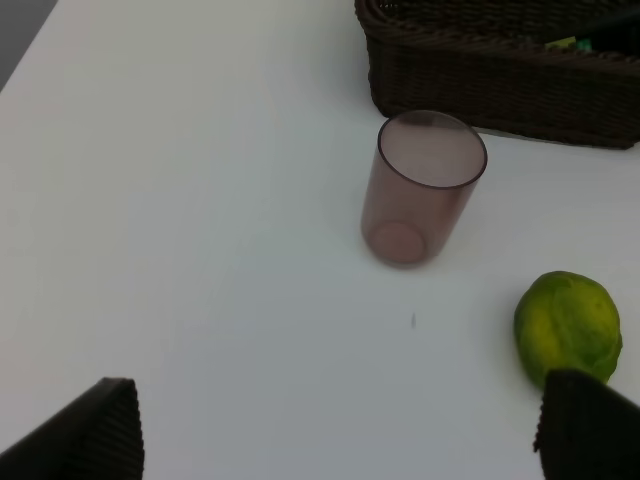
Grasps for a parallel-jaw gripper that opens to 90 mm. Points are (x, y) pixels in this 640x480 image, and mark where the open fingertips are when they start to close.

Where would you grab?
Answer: [[355, 157], [489, 201]]

